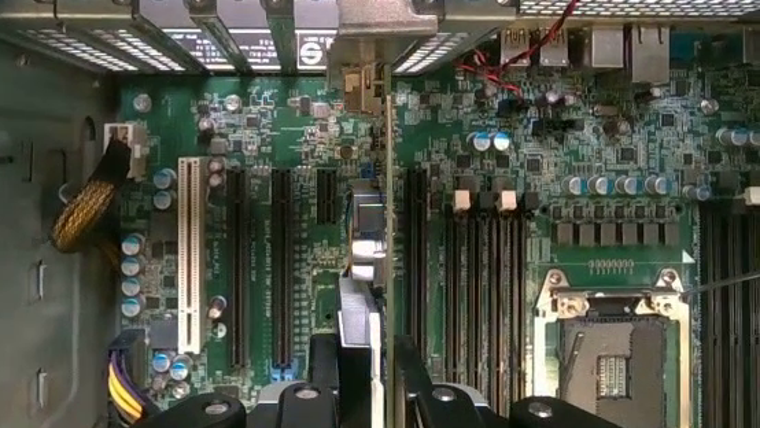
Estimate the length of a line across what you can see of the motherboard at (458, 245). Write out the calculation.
Actual span ≈ 29.0 cm
Edge pixels: (122, 245), (740, 245)
Apparent span = 740 − 122 = 618 px
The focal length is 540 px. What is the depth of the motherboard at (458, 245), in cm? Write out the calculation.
Depth = focal length × actual span / apparent span = 540 × 29.0 / 618 = 25.3 cm
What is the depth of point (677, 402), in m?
0.26
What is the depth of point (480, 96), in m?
0.25
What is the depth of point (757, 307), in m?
0.26
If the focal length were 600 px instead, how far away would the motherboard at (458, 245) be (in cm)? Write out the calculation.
Depth = focal length × actual span / apparent span = 600 × 29.0 / 618 = 28.2 cm
